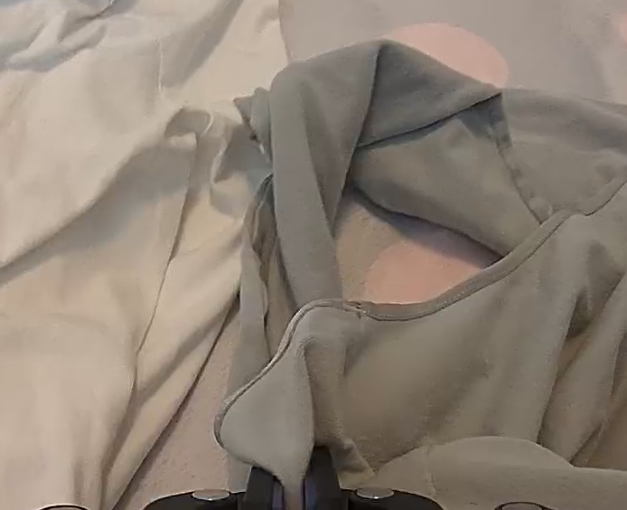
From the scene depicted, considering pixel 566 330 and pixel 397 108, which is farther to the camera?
pixel 397 108

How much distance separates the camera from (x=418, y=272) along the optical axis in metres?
0.275

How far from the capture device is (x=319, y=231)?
231 millimetres

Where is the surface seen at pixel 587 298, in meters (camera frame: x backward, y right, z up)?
(-0.200, 0.086, -0.013)

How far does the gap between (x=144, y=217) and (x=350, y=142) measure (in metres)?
0.085

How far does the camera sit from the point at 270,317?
0.235 metres

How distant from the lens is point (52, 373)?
206 millimetres

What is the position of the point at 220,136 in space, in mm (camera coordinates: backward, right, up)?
(-274, -38, 49)

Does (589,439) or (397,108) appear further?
(397,108)

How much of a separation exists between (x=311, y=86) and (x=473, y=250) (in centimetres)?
9.9

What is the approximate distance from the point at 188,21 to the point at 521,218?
0.602 feet

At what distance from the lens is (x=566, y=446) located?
188 millimetres

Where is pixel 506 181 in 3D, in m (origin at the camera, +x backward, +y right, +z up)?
(-0.268, 0.079, 0.031)

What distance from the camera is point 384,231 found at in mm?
285

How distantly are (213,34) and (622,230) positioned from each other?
0.717 feet

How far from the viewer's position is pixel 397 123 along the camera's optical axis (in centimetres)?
26.8

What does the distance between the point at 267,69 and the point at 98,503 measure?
0.729 ft

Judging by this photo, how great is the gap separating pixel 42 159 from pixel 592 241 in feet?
0.659

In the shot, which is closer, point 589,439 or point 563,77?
point 589,439

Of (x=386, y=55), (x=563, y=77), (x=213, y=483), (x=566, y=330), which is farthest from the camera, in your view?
(x=563, y=77)

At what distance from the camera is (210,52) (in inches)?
12.80

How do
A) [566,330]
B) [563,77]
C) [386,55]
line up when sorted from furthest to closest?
1. [563,77]
2. [386,55]
3. [566,330]

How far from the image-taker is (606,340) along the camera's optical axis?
19.7 centimetres
